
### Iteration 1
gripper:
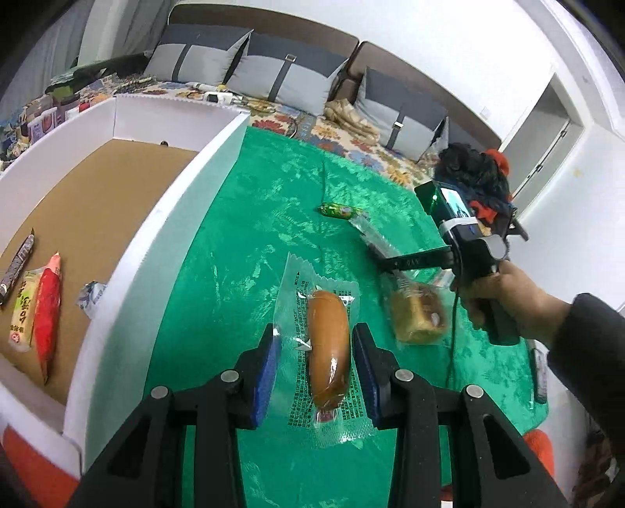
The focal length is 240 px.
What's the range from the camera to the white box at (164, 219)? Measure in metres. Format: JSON {"value_m": 0.156}
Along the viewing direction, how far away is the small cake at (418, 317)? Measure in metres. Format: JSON {"value_m": 0.274}
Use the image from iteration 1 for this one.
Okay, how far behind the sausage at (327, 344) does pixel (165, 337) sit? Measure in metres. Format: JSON {"value_m": 0.081}

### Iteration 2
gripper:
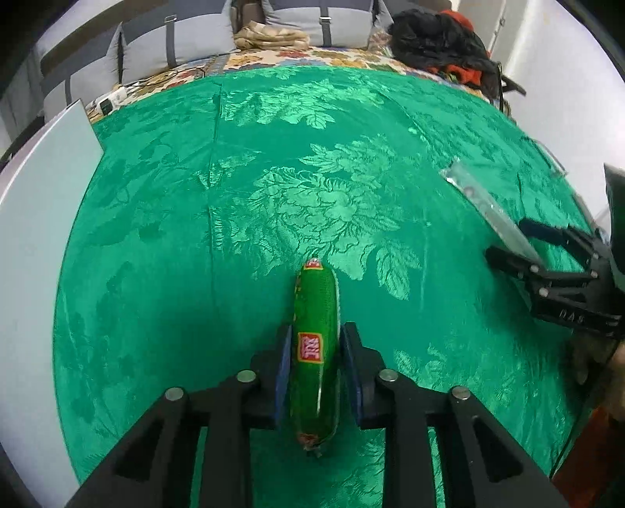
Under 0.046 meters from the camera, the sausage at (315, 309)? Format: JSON {"value": false}
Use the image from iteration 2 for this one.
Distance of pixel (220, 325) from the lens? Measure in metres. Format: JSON {"value_m": 0.126}
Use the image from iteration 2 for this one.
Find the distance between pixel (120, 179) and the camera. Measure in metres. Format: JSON {"value_m": 0.180}
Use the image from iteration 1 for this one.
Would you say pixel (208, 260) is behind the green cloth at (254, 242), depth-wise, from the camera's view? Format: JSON {"value": false}
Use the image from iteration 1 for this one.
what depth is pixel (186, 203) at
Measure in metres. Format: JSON {"value_m": 0.196}
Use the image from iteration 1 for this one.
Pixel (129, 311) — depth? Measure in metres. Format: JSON {"value_m": 0.120}
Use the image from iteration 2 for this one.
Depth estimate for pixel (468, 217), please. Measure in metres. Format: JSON {"value_m": 0.182}
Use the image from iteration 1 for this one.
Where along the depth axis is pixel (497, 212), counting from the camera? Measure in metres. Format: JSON {"value_m": 1.131}
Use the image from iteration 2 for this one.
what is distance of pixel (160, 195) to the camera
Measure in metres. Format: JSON {"value_m": 0.170}
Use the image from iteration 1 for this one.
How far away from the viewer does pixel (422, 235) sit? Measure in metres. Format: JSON {"value_m": 0.527}
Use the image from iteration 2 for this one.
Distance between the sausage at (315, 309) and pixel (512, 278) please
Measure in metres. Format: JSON {"value_m": 0.176}
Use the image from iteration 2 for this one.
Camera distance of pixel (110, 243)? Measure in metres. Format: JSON {"value_m": 0.145}
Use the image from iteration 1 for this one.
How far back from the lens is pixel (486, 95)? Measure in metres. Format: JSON {"value_m": 1.067}
